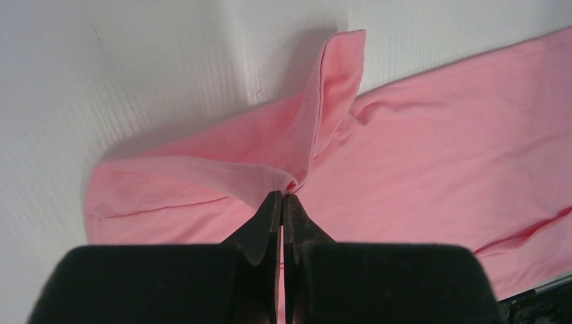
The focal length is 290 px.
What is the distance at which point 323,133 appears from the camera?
223 mm

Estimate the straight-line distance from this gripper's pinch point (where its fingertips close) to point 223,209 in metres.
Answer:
0.099

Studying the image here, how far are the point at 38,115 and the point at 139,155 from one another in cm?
6.2

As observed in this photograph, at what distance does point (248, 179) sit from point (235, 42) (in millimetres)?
91

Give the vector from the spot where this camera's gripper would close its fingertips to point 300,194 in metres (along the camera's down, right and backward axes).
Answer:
(0.008, 0.016, -0.100)

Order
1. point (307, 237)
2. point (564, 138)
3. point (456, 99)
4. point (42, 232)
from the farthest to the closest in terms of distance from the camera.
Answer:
point (564, 138) → point (456, 99) → point (42, 232) → point (307, 237)

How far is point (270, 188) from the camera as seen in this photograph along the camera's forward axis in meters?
0.169

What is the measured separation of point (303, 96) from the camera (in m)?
0.215

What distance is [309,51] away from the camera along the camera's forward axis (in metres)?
0.205

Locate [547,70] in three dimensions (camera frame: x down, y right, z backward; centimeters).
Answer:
(-8.4, 24.0, -26.5)

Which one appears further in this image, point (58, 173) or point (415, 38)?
point (415, 38)

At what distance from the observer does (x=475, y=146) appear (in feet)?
0.914

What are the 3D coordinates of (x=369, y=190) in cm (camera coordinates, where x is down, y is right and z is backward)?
(2.5, 7.7, -26.7)

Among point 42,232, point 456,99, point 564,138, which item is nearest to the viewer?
point 42,232

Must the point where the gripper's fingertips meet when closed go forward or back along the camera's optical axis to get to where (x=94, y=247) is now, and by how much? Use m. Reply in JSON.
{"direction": "back", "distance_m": 0.115}

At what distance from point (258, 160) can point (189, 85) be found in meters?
0.072

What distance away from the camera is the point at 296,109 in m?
0.216

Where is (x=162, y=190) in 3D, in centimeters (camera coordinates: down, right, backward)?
(2.0, -9.1, -21.5)

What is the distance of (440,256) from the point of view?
3.3 centimetres

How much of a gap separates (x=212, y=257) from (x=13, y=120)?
0.218 metres

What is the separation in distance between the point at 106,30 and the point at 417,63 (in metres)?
0.219

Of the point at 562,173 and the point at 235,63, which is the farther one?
the point at 562,173

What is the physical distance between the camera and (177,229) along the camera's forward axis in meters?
0.232

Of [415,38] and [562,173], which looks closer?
[415,38]

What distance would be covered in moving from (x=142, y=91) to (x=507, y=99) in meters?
0.309

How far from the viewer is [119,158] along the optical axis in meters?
0.201

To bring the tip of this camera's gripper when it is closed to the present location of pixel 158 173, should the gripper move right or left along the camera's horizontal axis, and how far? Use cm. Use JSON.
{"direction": "left", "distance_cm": 8.7}
